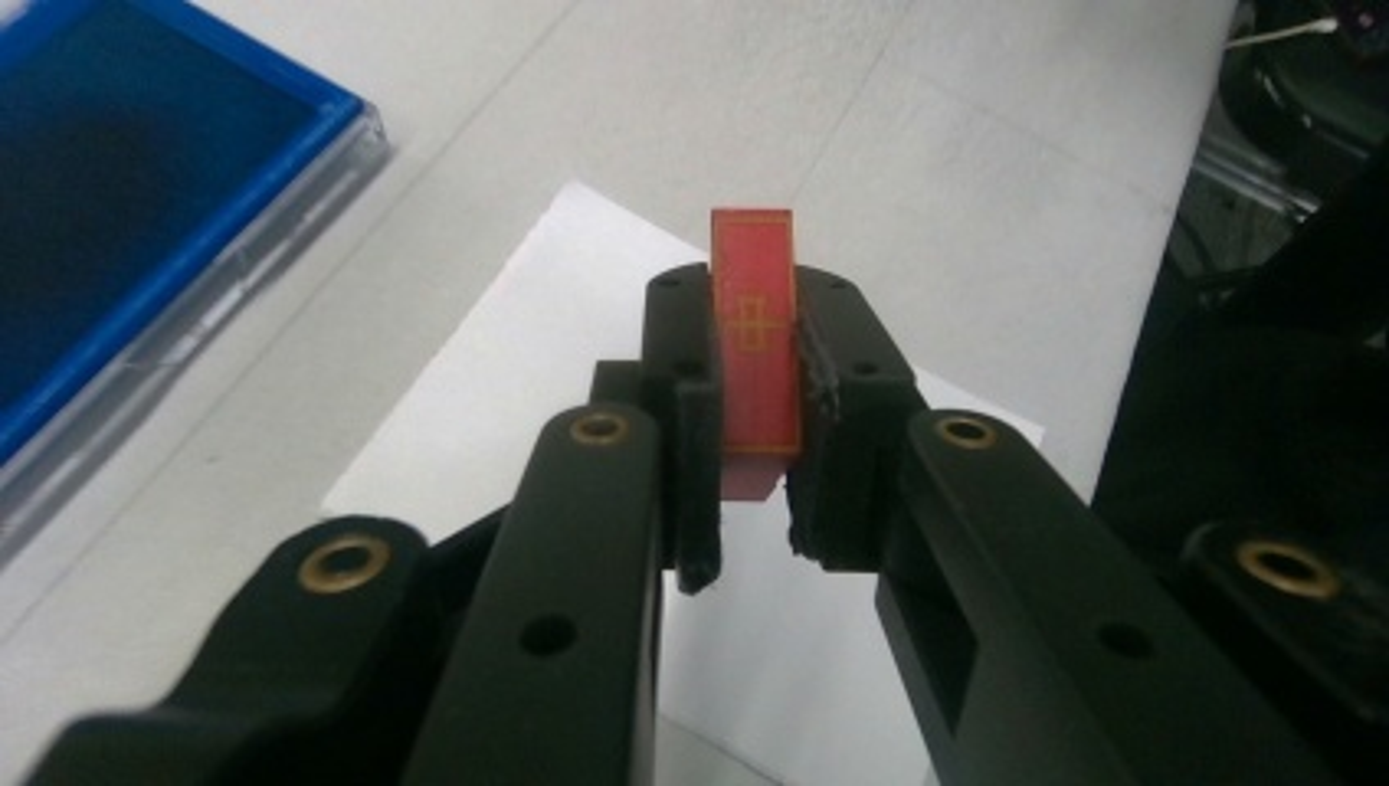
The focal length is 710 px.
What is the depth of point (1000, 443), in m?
0.077
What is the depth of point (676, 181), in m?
0.205
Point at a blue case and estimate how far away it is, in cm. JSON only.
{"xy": [145, 198], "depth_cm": 16.6}
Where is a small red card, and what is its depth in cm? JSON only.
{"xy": [755, 348], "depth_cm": 10.2}
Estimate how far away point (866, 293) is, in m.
0.200
